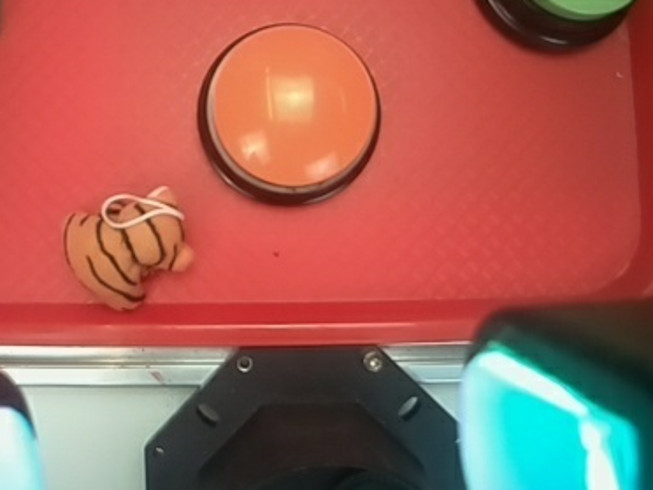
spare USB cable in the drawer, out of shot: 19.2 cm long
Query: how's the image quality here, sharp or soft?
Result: a bit soft and grainy
Query: How far is the button seen at 290,109 from where the picture was taken, in mm?
Result: 253 mm
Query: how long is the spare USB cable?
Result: The spare USB cable is 19.2 cm long.
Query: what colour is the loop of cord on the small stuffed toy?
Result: white
Query: Depth reading at the point at 50,151, in mm?
Result: 271 mm
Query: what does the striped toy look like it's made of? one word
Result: fabric
